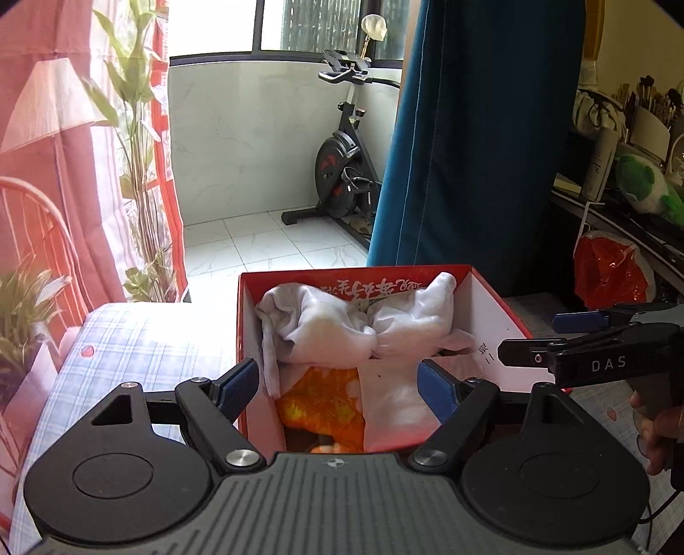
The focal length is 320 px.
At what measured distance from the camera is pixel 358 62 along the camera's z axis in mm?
1400

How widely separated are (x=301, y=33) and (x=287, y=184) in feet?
3.477

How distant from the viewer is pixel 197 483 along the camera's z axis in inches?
1.93

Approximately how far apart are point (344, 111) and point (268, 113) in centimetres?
50.1

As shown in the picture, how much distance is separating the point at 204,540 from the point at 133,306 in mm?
555

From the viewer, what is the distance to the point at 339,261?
160.4cm

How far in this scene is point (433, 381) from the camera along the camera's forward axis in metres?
0.120

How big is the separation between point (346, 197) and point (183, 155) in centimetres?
98.3

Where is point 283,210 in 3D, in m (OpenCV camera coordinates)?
(-0.354, -0.520, 2.064)

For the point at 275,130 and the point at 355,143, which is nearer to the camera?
the point at 355,143

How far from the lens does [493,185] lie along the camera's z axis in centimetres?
44.2

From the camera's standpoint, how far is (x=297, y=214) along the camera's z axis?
1903mm

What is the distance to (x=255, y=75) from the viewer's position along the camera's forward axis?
1507mm

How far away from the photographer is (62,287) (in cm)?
36.1

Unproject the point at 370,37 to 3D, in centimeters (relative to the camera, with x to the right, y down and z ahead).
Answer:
(21.4, -159.6, 155.3)

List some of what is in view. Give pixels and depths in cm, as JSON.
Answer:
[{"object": "orange fabric", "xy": [325, 401], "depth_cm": 31.9}]

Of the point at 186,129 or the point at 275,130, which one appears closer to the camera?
the point at 186,129

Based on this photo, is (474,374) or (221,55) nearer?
(474,374)
